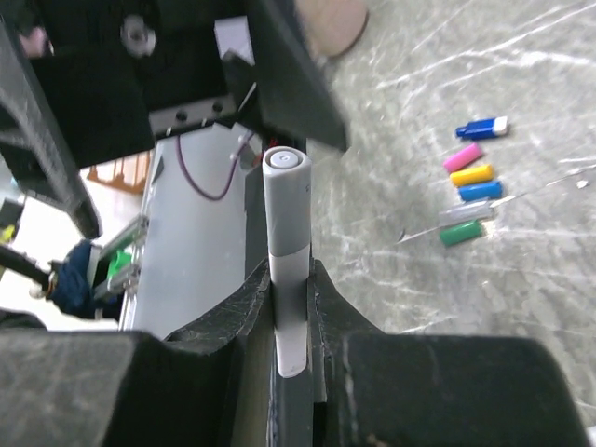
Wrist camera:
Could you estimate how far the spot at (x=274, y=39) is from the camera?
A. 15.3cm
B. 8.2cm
A
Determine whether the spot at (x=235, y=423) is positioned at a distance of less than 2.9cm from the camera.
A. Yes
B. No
B
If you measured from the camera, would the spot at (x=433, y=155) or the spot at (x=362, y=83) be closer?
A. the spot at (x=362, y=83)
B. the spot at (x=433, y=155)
B
